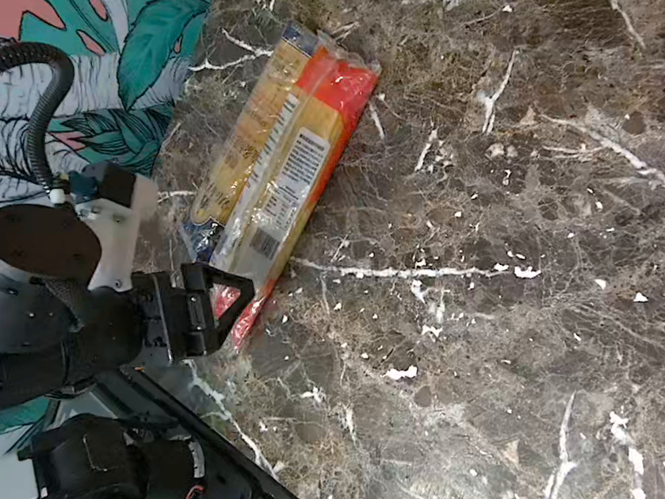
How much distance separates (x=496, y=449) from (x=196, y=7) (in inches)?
27.82

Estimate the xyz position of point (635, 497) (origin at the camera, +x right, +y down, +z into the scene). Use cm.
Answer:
(19.7, 15.1, 31.7)

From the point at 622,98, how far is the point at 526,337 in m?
0.18

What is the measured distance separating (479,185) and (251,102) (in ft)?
0.95

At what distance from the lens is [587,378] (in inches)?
13.77

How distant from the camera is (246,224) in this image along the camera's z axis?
1.855ft

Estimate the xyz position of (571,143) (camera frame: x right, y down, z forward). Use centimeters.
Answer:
(18.7, -7.7, 38.7)

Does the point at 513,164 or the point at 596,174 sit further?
the point at 513,164

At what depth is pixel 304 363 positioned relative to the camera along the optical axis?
0.53 meters

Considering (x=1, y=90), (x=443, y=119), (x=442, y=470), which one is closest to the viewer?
(x=442, y=470)

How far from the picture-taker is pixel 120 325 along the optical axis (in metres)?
0.42

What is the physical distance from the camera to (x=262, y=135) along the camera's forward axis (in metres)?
0.59

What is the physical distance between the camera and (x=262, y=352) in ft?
1.88

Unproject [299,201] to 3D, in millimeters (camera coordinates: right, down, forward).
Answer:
(-27, -44, 542)

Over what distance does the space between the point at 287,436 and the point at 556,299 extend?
0.29m

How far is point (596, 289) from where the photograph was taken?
1.166 feet

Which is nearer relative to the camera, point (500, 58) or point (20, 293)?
point (20, 293)

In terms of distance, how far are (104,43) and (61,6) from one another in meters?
0.06

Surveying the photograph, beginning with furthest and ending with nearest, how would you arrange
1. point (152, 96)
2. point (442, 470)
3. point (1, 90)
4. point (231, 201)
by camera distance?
point (152, 96)
point (1, 90)
point (231, 201)
point (442, 470)

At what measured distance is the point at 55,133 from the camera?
29.13 inches

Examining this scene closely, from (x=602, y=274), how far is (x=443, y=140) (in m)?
0.18

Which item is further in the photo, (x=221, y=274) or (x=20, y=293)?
(x=221, y=274)

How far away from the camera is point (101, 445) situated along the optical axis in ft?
1.71
